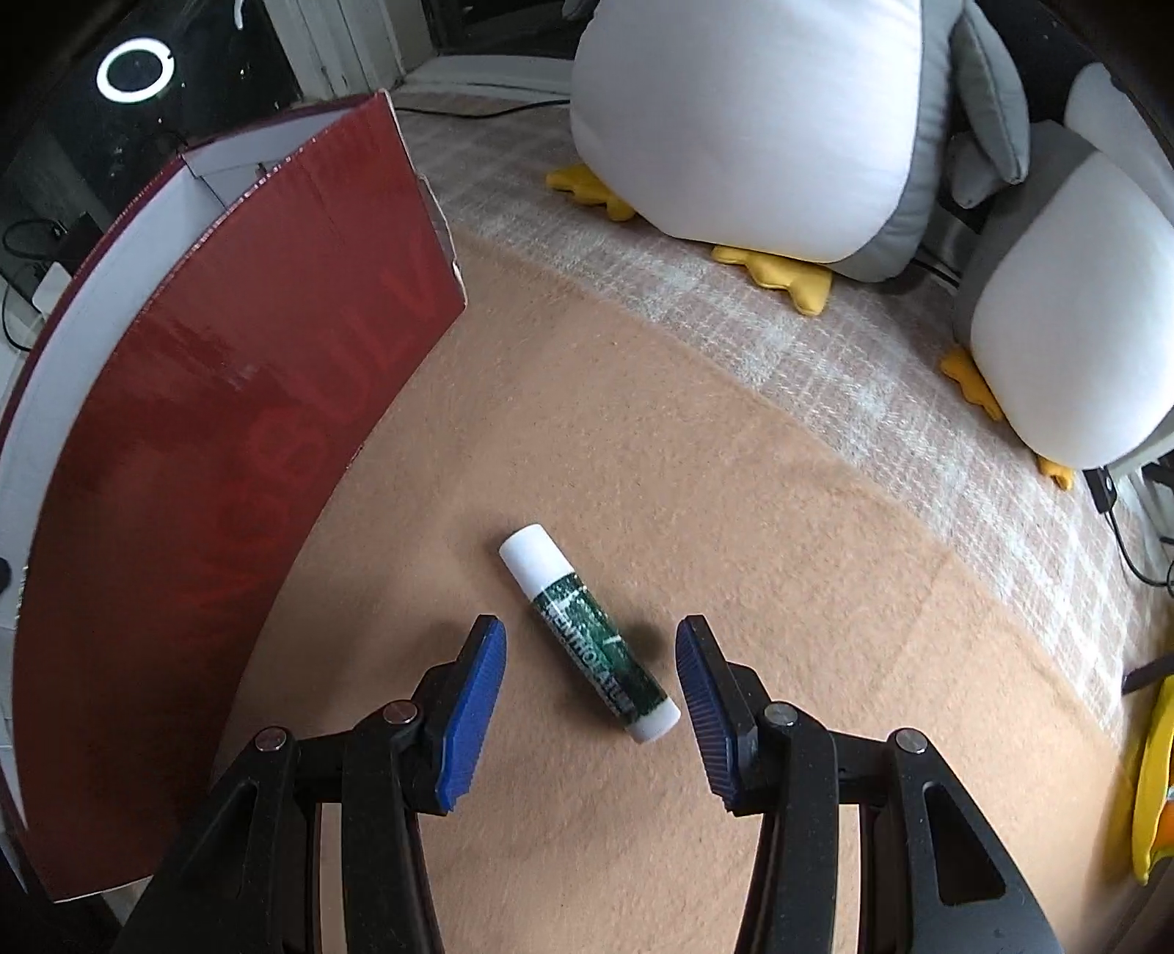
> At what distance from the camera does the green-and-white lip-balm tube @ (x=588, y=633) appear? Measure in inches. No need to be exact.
5
